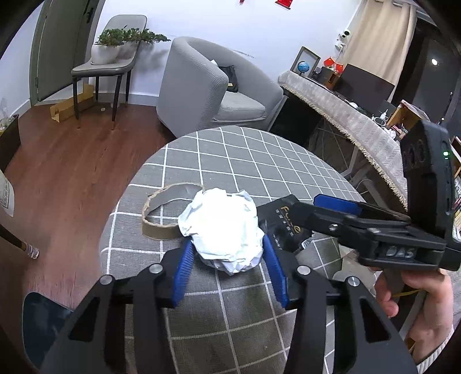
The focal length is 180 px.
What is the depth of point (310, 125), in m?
1.505
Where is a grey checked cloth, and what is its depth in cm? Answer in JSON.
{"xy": [245, 161], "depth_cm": 24.3}
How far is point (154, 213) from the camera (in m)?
0.139
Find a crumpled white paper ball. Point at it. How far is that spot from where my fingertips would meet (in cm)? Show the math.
Where the fingertips would meet: pixel (229, 236), depth ~ 13.1 cm
Crumpled white paper ball: pixel (225, 230), depth ~ 9.9 cm
Ahead = object depth - fingertip depth = 9.9 - 13.1 = -3.2 cm
Right of the fingertips ~ -0.2 cm
Down from the fingertips ~ -1.2 cm
Distance = sqrt(ahead**2 + right**2 + down**2) = sqrt((-3.2)**2 + (-0.2)**2 + (-1.2)**2) = 3.4 cm
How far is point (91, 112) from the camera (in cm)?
100.5
